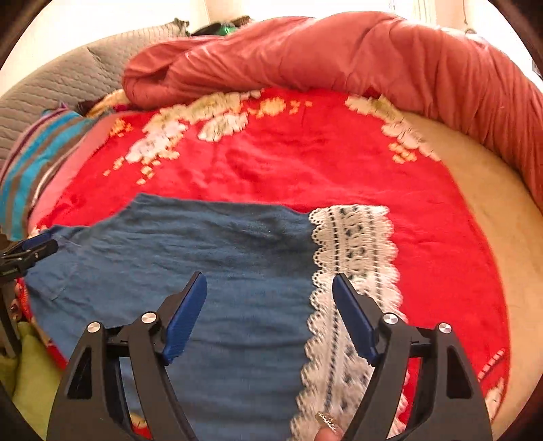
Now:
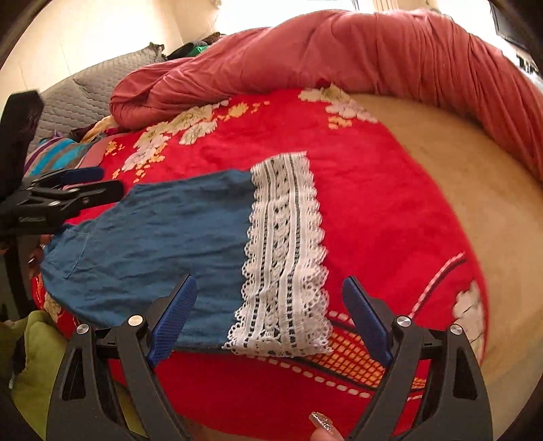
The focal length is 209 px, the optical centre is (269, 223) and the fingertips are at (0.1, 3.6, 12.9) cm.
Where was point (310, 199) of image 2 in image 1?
[392, 287]
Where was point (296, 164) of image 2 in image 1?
[375, 228]
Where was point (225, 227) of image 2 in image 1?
[275, 307]
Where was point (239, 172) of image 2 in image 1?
[290, 212]
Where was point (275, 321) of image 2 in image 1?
out of view
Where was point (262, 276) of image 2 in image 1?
[329, 390]
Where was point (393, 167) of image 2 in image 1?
[463, 235]
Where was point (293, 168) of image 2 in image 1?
[372, 235]
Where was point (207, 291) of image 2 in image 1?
[253, 397]
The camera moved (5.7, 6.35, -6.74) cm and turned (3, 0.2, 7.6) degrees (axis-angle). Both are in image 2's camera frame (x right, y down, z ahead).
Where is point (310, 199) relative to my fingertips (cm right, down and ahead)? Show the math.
Match in image 1: (392, 287)
Lens distortion: too large to triangulate
Depth ~ 19.2 cm
Right of the camera = (x - centre x) * depth / focal length = (310 - 269) * 19.2 / 209 = 3.8 cm
Down from the camera = (y - centre y) * depth / focal length = (199 - 223) * 19.2 / 209 = -2.2 cm
Offset = (right, down, depth) - fingertips = (3.8, -2.2, 19.2) - (0.1, 3.6, 12.9) = (3.7, -5.8, 6.3) cm
Between the fingers? no
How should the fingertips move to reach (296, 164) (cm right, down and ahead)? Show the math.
Match in image 1: (375, 228)
Lens distortion: too large to triangulate
Depth ~ 22.0 cm
Right of the camera ~ 2.9 cm
Down from the camera ~ -6.4 cm
Offset = (right, down, depth) - fingertips = (2.9, -6.4, 22.0) - (0.1, 3.6, 12.9) = (2.8, -10.0, 9.1) cm
Between the fingers? no
